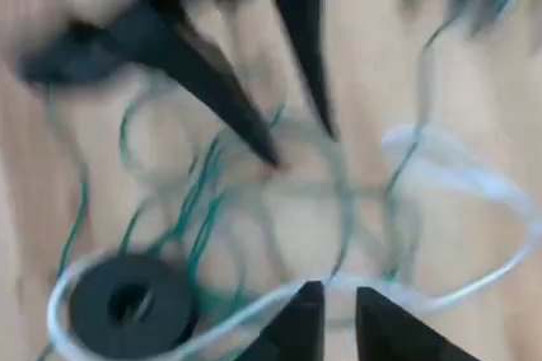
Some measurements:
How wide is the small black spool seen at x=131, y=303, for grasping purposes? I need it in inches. Approximately 2.7 inches
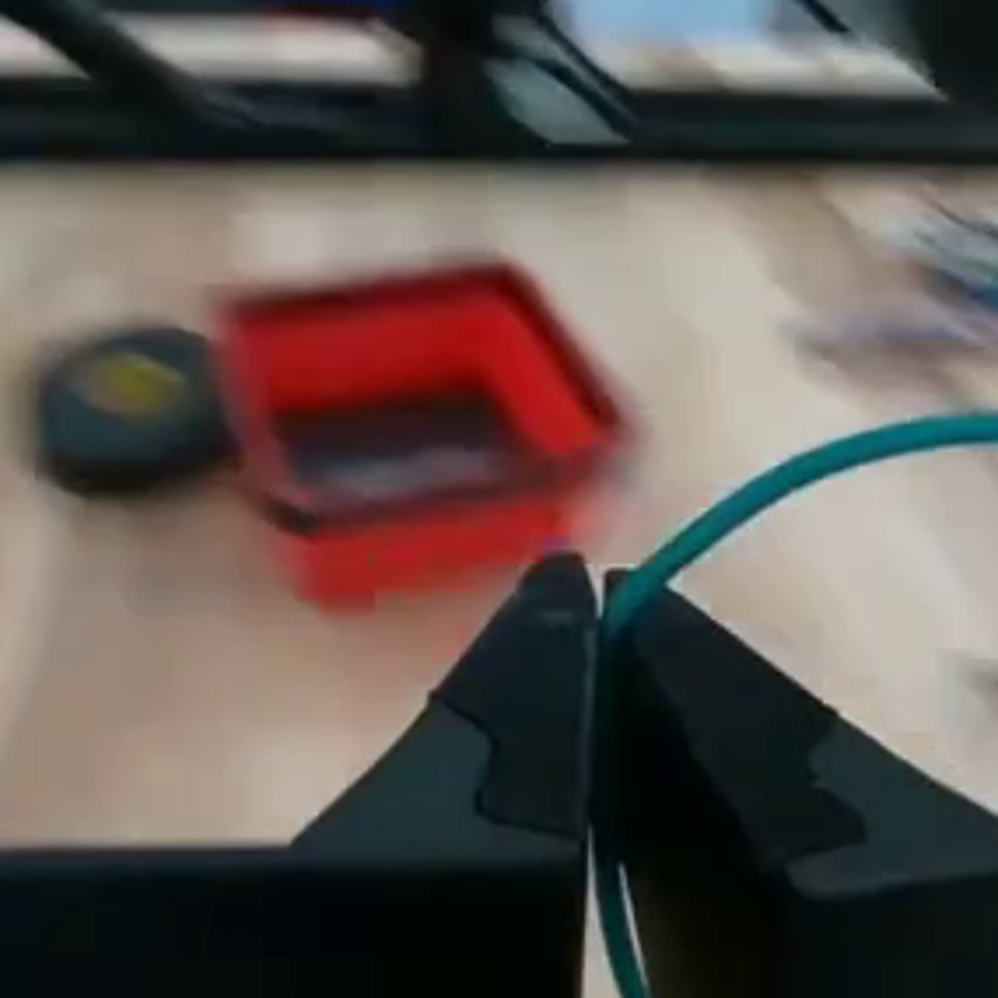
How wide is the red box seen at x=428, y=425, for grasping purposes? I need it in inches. Approximately 4.6 inches
